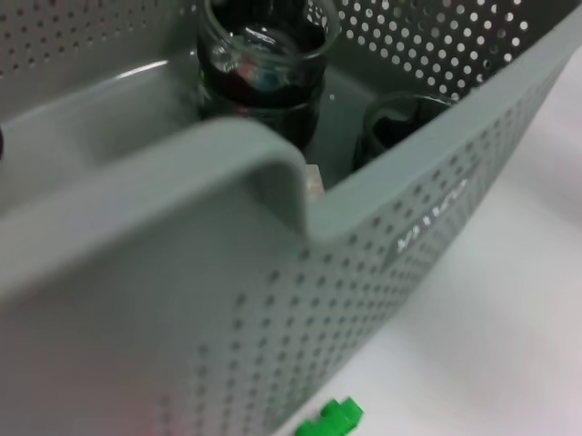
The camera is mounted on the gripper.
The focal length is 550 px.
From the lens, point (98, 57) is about 14.2 in away.
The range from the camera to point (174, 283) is 3.6 in.
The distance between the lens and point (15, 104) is 13.4 in.
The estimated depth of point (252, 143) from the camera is 2.9 in.
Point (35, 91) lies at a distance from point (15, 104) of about 0.6 in.
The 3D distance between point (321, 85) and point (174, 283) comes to 9.9 in.
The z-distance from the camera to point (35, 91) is 13.5 in.
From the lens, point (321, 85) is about 12.8 in away.
